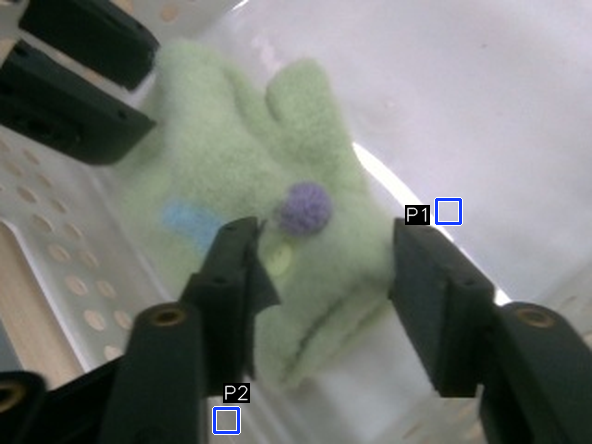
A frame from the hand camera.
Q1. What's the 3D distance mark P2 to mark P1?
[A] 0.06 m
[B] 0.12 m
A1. B

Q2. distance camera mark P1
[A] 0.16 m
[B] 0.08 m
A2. A

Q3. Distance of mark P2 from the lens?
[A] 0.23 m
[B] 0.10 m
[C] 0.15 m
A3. C

